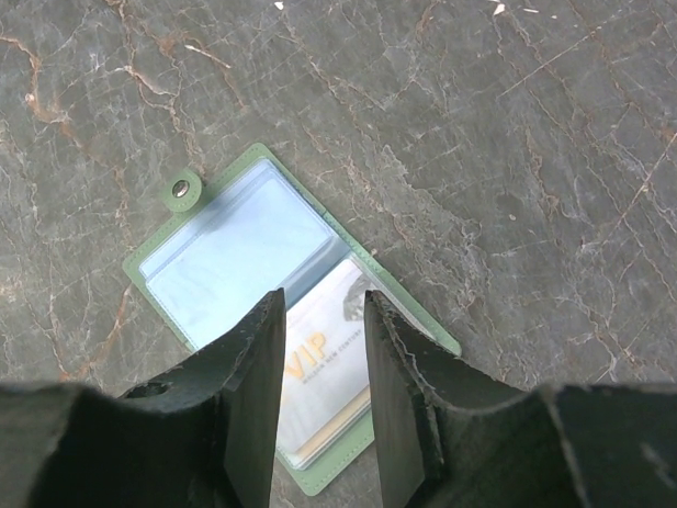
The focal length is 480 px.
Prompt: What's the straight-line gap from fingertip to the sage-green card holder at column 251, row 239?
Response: 4.3 in.

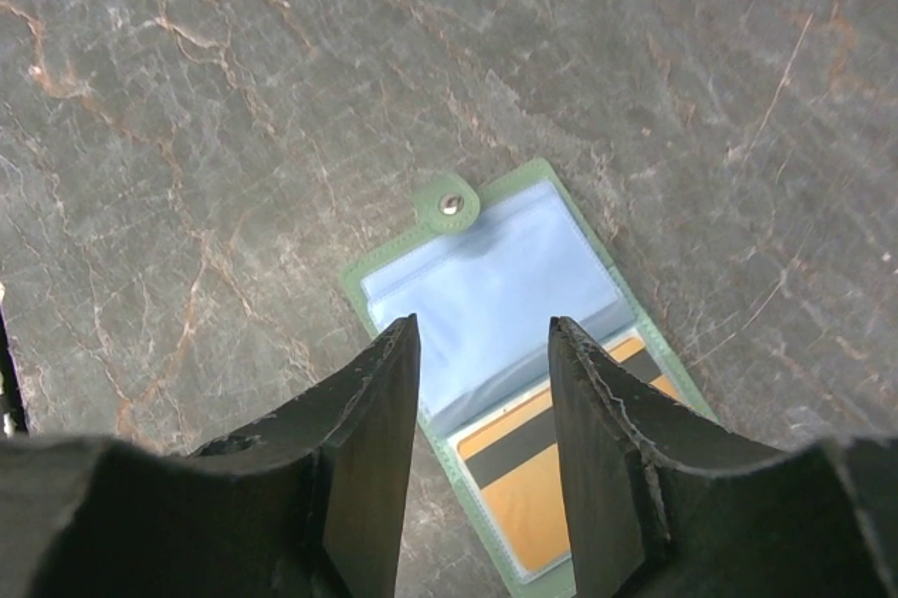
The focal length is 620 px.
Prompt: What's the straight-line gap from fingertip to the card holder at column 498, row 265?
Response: 4.3 in.

